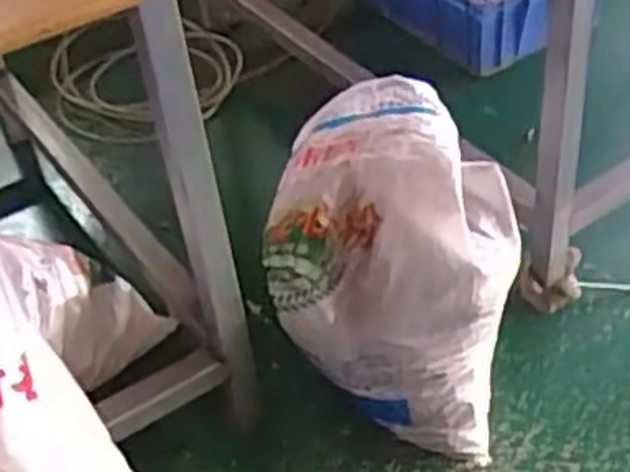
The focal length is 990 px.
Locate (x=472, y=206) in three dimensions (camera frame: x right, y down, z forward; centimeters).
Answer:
(22.3, -4.1, 137.9)

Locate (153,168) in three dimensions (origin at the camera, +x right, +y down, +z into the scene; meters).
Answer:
(-0.310, -0.130, 1.966)

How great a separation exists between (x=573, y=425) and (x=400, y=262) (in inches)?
13.61

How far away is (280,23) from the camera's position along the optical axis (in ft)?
6.607

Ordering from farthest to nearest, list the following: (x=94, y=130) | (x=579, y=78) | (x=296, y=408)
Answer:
(x=94, y=130), (x=296, y=408), (x=579, y=78)

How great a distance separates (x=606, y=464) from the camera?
1.304m

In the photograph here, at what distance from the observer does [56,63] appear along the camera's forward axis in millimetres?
2124

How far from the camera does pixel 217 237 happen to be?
123.1 centimetres

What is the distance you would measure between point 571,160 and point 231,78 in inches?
39.59

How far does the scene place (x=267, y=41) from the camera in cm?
206.4

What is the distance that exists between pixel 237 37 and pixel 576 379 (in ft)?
3.692

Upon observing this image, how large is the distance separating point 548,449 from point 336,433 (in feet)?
0.963

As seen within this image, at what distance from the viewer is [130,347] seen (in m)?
1.535

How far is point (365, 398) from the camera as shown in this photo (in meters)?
1.323

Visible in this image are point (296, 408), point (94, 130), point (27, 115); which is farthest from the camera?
point (94, 130)

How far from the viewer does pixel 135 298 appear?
4.995 ft

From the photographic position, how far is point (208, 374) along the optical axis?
133.0 cm

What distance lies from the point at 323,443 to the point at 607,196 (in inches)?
22.11

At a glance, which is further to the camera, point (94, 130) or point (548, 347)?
point (94, 130)

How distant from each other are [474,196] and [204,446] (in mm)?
521

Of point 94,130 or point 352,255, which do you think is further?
point 94,130

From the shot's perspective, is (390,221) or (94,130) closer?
(390,221)

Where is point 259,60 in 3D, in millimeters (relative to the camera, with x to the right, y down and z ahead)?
(-114, -370, 2116)
